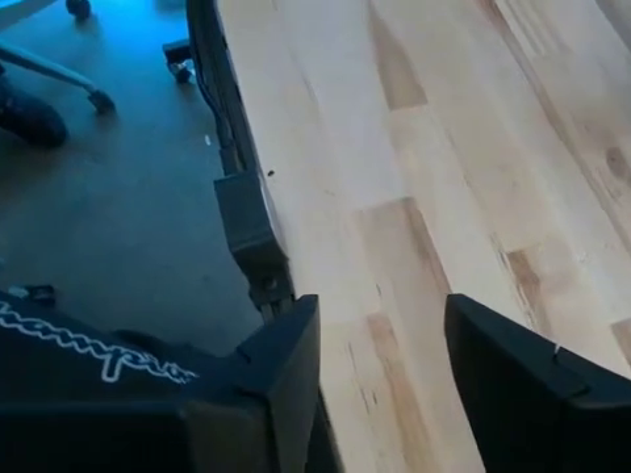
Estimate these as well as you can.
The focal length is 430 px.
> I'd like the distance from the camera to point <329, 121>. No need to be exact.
31 centimeters
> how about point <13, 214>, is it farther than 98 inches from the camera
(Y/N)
N
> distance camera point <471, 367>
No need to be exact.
9 centimeters
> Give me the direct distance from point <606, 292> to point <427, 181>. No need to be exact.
14 centimeters
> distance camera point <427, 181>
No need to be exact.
29 centimeters
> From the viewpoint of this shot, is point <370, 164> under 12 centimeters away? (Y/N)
N
